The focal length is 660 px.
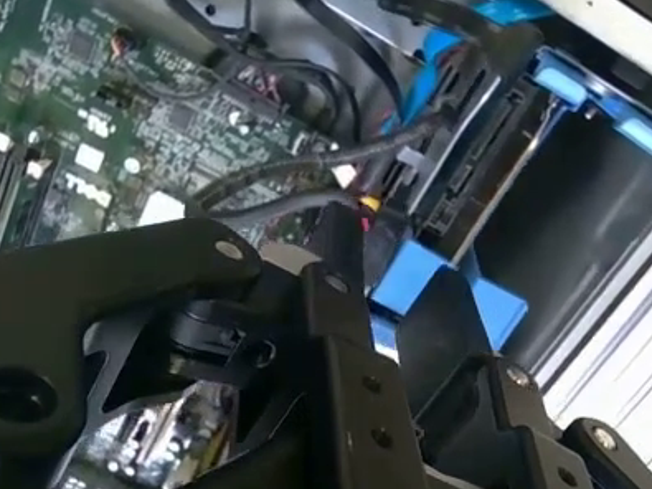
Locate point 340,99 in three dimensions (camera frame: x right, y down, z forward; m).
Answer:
(0.008, -0.077, 0.356)

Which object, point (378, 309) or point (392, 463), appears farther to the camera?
point (378, 309)

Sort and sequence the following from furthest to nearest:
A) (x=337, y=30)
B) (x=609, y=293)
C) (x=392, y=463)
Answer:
(x=337, y=30), (x=609, y=293), (x=392, y=463)

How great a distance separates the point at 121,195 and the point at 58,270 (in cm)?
30.5

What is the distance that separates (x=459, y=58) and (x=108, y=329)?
184mm

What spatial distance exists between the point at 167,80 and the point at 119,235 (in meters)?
0.274

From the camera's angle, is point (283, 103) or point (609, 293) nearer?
point (609, 293)

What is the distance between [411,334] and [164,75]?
0.251 meters

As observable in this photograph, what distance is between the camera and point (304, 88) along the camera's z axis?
1.167ft

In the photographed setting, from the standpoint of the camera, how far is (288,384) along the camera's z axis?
0.104 metres

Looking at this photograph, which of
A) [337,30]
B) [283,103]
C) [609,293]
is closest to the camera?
[609,293]

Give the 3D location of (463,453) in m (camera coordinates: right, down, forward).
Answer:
(0.024, 0.037, 0.111)

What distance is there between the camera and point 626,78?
0.202 m

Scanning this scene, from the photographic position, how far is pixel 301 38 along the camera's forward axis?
35.2 cm

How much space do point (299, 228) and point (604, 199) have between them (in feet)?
0.553

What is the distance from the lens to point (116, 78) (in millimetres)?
359

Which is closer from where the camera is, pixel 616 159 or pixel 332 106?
pixel 616 159

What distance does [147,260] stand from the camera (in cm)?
9.9

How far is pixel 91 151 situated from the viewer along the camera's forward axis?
0.373 m

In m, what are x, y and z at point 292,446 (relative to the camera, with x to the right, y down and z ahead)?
(-0.004, 0.027, 0.085)

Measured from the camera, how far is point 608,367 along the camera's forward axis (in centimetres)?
40.6

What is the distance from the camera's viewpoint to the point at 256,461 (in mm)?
81

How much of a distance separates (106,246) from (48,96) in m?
0.303
